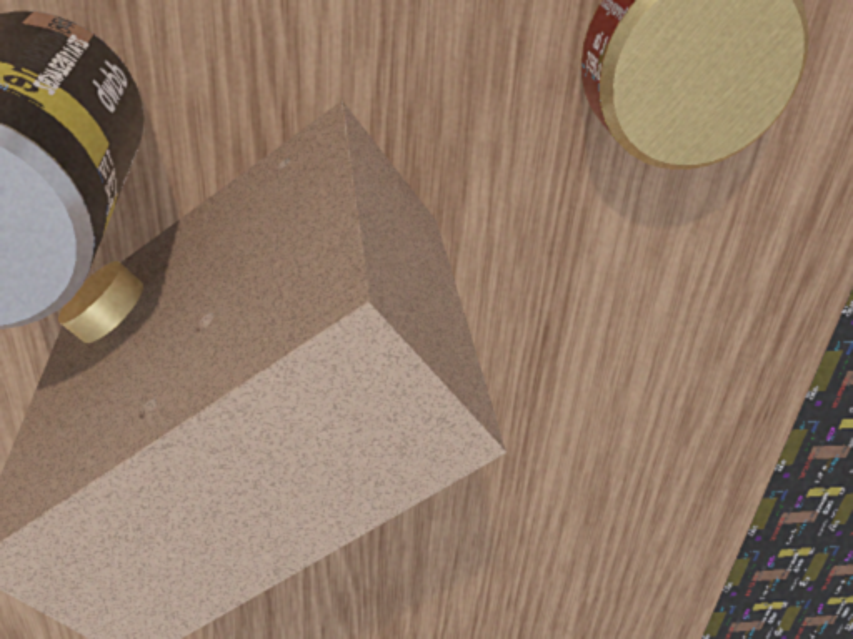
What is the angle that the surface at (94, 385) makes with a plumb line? 0 deg
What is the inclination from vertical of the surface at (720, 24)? 90 deg
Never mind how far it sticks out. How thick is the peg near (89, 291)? 3.3 cm
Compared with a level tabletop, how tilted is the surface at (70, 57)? 90 deg
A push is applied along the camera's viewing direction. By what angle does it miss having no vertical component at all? 54 deg
